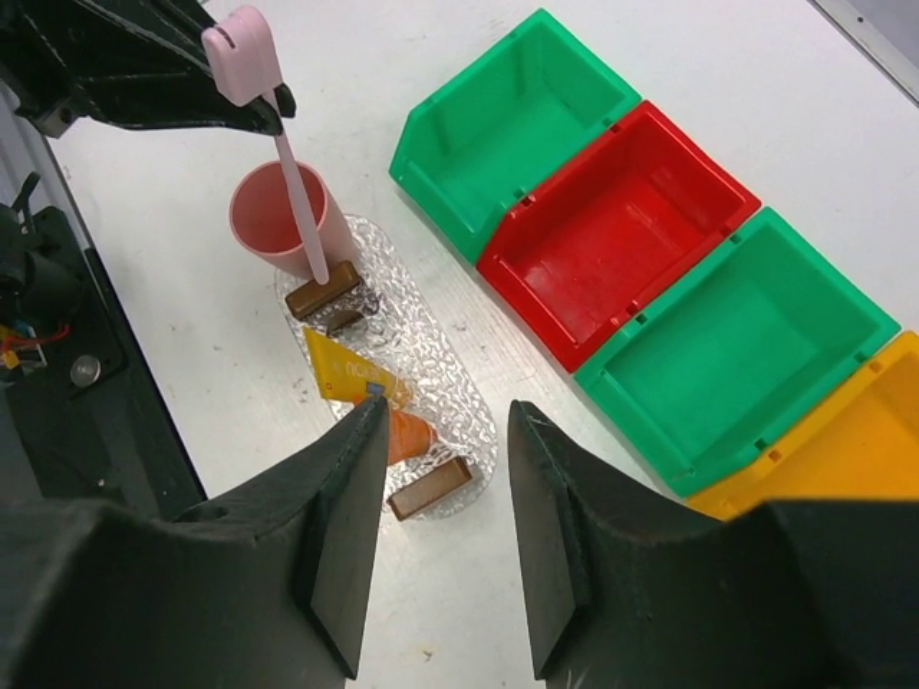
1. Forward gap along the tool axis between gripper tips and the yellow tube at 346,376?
13.2 centimetres
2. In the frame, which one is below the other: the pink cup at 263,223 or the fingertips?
the fingertips
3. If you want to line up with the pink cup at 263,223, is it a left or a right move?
left
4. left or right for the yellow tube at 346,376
left
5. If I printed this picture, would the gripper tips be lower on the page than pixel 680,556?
no
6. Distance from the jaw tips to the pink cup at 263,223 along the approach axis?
29.5 centimetres
